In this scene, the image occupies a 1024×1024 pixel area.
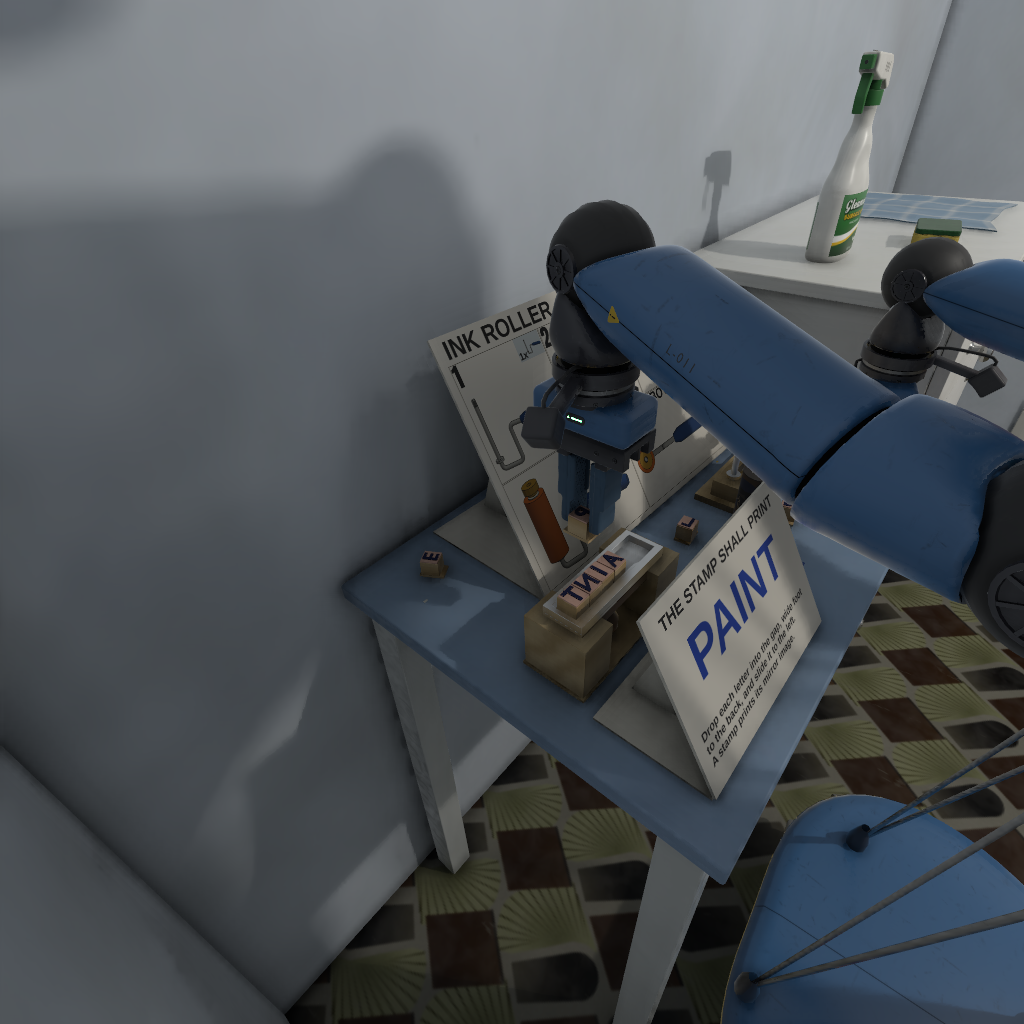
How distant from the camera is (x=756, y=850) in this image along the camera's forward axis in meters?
1.12

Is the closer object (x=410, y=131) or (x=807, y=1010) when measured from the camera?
(x=410, y=131)

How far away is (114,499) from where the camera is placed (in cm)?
46.0

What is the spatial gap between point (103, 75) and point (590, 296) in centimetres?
33.5

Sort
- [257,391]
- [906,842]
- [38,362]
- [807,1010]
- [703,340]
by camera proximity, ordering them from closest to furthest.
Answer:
[703,340], [38,362], [257,391], [807,1010], [906,842]

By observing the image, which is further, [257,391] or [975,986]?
[975,986]

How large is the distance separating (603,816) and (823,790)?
0.47 m

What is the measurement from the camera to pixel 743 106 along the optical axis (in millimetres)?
976

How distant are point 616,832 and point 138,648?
0.99 meters

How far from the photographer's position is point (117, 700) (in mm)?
526

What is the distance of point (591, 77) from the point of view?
683 millimetres

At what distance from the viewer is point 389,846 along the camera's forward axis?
101.0 cm

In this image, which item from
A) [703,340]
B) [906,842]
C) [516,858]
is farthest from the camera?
[516,858]

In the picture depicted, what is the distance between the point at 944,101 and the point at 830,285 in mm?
1518

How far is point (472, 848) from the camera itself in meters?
1.15

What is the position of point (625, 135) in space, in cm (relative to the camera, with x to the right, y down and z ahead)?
(15.1, -50.1, 77.0)

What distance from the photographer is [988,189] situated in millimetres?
1771

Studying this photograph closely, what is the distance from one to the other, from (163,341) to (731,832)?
0.57 metres

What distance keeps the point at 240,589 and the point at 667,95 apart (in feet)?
2.79

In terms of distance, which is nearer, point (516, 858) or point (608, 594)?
point (608, 594)

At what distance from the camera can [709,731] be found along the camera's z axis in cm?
45.9

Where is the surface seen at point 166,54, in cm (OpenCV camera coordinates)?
(-22.8, -30.2, 38.2)

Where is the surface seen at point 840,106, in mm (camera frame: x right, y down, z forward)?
(739, -912, 1303)
